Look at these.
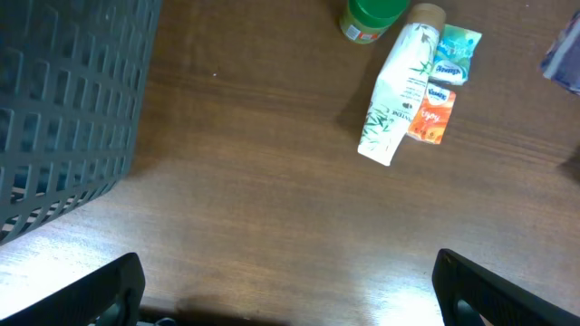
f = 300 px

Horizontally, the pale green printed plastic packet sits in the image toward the right.
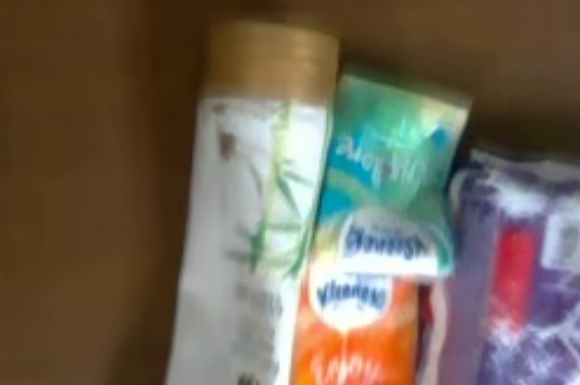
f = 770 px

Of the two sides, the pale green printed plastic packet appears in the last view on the right.
